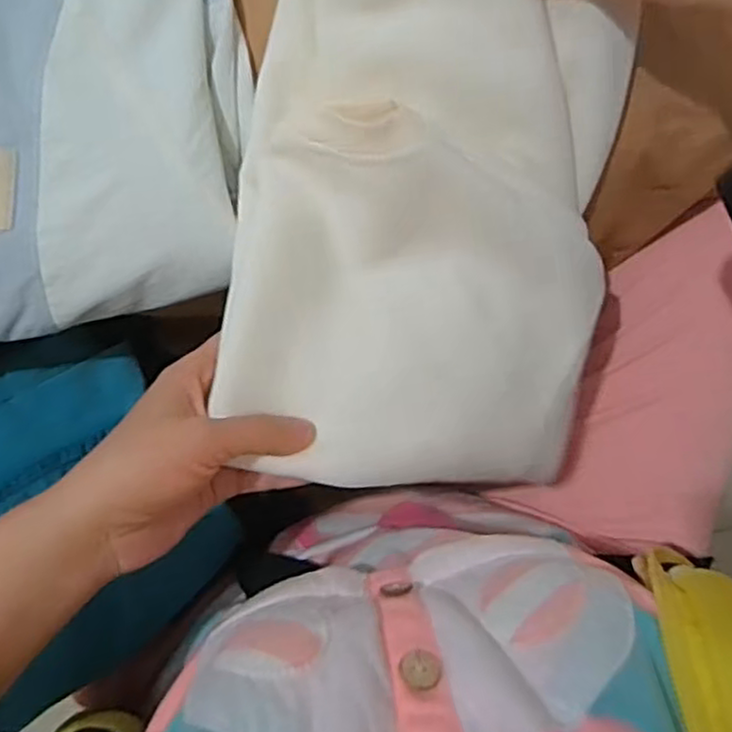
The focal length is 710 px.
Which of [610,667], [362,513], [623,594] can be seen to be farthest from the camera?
[362,513]

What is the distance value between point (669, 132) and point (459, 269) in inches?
6.74

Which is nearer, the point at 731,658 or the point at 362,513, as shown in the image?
the point at 731,658

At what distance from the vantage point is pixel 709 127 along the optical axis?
17.13 inches

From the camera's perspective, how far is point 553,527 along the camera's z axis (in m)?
0.486

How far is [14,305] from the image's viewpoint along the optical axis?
1.297ft

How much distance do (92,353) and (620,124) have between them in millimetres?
371

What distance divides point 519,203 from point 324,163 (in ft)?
0.365

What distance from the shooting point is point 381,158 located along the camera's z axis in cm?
35.5

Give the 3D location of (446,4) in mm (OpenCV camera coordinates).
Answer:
(43, -191, 360)

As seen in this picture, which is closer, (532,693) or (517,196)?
(532,693)

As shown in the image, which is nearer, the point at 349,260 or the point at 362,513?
the point at 349,260

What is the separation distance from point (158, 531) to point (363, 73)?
0.255 meters

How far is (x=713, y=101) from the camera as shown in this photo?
42.6 centimetres

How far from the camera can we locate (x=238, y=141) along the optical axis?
40.5 cm

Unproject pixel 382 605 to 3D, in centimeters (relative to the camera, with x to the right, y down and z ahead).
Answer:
(0.7, 10.0, 31.0)

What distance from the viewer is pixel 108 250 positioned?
0.387 meters

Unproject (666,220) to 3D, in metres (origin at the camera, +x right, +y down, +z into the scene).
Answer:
(0.203, -0.099, 0.478)

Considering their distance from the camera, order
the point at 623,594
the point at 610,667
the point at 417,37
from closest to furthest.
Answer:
1. the point at 610,667
2. the point at 623,594
3. the point at 417,37

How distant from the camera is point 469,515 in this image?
1.600 feet

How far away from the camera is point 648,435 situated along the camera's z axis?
0.517m

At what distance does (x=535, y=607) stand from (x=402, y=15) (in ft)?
0.959

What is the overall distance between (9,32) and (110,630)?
13.95 inches
